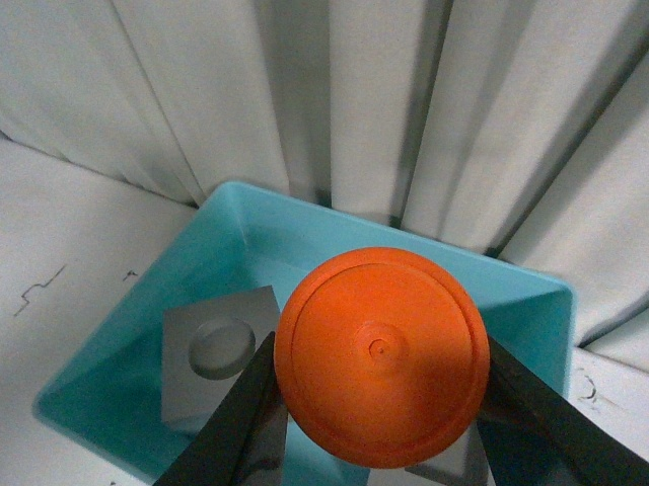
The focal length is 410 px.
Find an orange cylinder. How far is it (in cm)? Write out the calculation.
Pixel: (380, 384)
Endpoints: (274, 357), (489, 357)
Size in the image = 489 - 274 = 215 px
Actual size: about 4.3 cm
Depth = focal length * actual size / size in the image = 410 * 4.3 / 215 = 8.2 cm
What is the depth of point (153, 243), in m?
0.477
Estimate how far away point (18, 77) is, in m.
0.431
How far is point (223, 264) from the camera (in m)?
0.421
